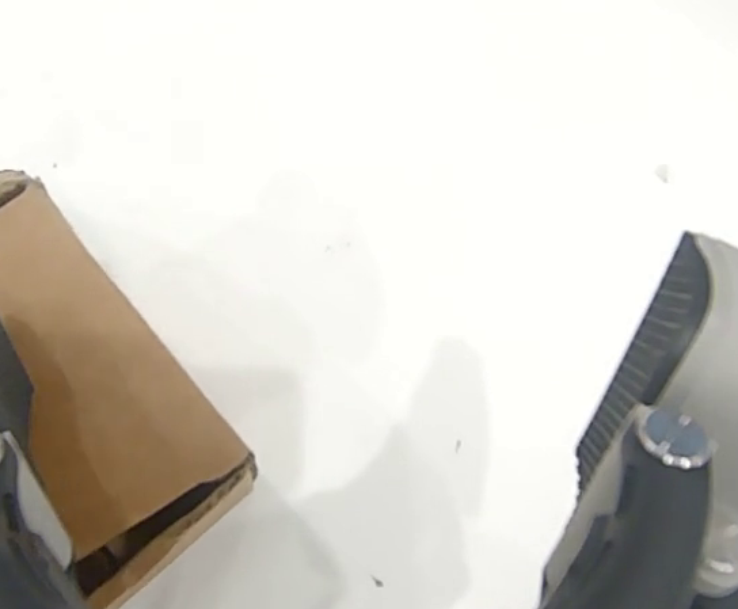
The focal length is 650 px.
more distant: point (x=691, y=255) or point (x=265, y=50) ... Point (x=265, y=50)
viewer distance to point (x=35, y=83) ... 23 cm
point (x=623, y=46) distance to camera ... 29 cm
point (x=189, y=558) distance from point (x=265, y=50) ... 19 cm
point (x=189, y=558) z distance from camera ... 19 cm
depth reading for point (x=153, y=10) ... 25 cm
